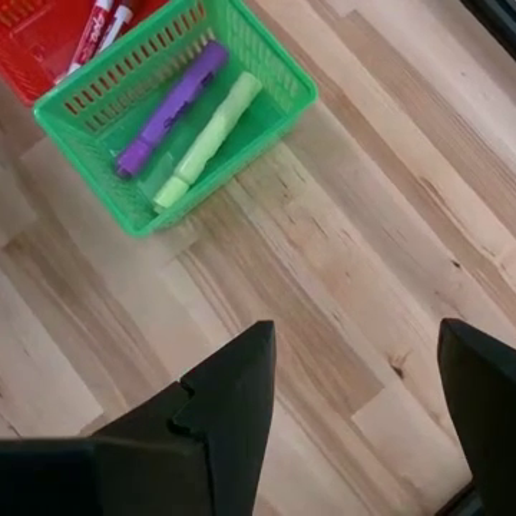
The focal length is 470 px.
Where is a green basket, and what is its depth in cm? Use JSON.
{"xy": [95, 112], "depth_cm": 32.5}
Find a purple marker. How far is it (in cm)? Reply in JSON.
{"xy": [209, 62], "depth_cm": 34.0}
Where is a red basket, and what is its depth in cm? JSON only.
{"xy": [25, 30], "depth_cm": 35.5}
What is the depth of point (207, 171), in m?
0.344
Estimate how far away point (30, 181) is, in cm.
34.6
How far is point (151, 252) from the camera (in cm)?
34.1
